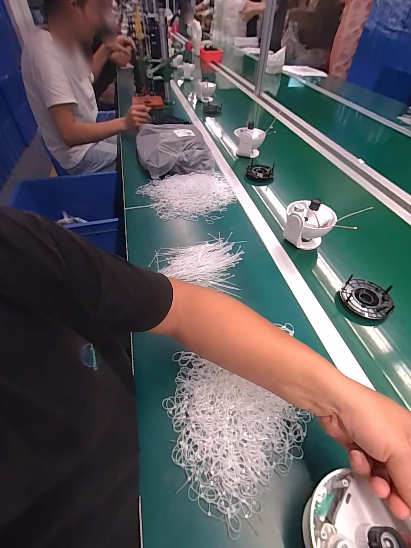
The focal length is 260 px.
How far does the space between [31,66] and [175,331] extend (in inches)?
44.25

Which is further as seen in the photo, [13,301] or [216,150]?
[216,150]

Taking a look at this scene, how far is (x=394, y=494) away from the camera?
0.258m

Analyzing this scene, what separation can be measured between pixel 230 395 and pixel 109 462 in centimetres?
18.4

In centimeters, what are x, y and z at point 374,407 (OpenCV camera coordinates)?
(16.9, 13.4, 26.4)

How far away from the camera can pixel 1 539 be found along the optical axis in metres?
0.164

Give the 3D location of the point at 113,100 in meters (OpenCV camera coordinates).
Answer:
(-0.711, -1.341, 2.020)

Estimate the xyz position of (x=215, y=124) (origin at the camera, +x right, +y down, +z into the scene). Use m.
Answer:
(0.049, -0.757, 1.328)

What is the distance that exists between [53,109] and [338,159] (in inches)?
45.83

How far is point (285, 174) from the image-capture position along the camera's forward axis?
3.804ft

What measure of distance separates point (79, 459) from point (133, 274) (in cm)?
18.8

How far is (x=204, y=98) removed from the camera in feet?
4.900

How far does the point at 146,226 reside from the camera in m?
0.741

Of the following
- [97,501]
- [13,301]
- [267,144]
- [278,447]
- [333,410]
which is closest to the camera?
[13,301]

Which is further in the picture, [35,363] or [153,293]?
[153,293]

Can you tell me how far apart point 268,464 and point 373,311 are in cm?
35.5

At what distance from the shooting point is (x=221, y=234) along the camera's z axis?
70.2cm

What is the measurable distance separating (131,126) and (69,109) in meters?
0.246

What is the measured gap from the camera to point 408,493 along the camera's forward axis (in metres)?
0.244

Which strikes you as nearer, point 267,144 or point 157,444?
point 157,444

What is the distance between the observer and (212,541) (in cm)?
31.4

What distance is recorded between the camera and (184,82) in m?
1.801

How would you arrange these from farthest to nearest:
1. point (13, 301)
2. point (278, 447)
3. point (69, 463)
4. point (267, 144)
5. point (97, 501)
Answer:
point (267, 144) → point (278, 447) → point (97, 501) → point (69, 463) → point (13, 301)
